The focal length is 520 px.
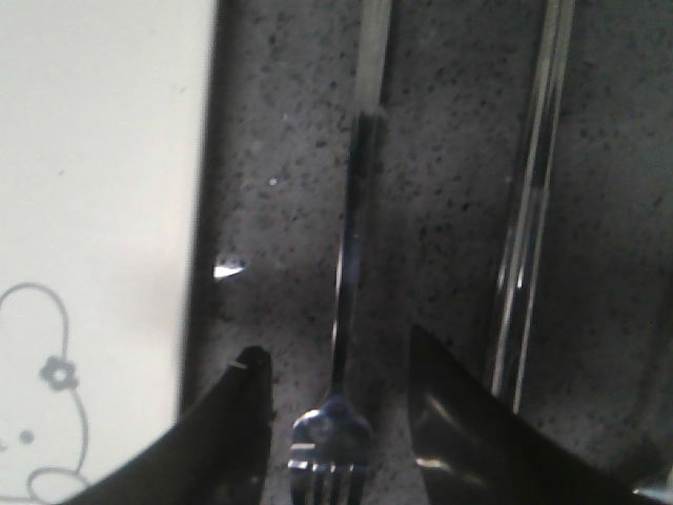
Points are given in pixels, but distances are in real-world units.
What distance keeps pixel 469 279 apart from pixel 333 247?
0.043m

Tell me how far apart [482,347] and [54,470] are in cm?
14.1

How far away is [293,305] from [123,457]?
0.073m

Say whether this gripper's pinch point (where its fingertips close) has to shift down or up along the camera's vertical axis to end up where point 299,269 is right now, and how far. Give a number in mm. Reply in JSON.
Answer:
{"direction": "up", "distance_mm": 23}

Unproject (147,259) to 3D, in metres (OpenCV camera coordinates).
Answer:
(-0.056, 0.006, 0.158)

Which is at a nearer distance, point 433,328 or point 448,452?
point 448,452

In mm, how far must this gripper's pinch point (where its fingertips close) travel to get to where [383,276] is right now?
49

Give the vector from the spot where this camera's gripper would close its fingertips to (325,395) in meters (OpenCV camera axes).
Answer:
(-0.005, 0.017, 0.046)

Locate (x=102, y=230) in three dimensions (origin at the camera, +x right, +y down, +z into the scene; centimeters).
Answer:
(-7.0, -0.3, 15.7)

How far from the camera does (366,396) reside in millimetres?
163

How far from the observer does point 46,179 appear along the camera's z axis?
6.13 inches

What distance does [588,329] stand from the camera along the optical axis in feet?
0.526

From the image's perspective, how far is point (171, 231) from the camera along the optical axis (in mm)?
157

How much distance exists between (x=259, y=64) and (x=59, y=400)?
0.121 m

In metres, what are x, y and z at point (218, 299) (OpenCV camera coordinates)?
(-0.036, 0.018, 0.160)

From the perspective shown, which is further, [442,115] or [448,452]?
[442,115]

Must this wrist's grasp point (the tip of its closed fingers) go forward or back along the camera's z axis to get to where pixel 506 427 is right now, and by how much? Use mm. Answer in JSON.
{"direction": "back", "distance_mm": 38}

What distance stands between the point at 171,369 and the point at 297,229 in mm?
58

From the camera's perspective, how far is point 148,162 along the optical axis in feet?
0.505

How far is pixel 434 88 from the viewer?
15.3 centimetres

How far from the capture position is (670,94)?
15.2cm

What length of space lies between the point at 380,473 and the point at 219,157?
11.2cm

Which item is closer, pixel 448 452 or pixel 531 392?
pixel 448 452

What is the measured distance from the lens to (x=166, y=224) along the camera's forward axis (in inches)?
6.15

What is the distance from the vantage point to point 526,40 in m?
0.151
